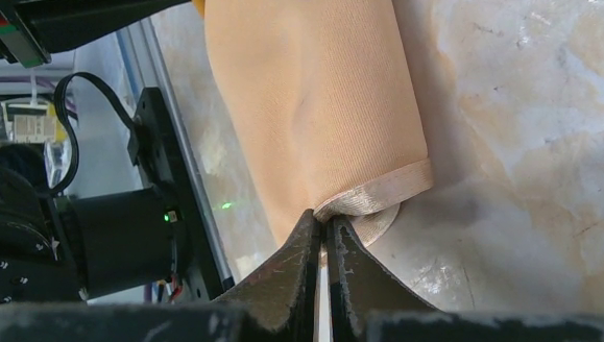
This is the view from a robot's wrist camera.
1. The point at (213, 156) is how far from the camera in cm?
27.0 centimetres.
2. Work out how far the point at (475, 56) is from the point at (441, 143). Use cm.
2.6 centimetres.
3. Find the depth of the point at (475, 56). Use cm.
11.4 centimetres.
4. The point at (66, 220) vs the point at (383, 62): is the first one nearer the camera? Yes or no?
No.
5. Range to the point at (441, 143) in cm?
12.8 centimetres.
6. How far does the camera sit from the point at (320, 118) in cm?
13.2 centimetres.
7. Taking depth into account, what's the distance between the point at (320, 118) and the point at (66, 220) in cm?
20.8 centimetres.
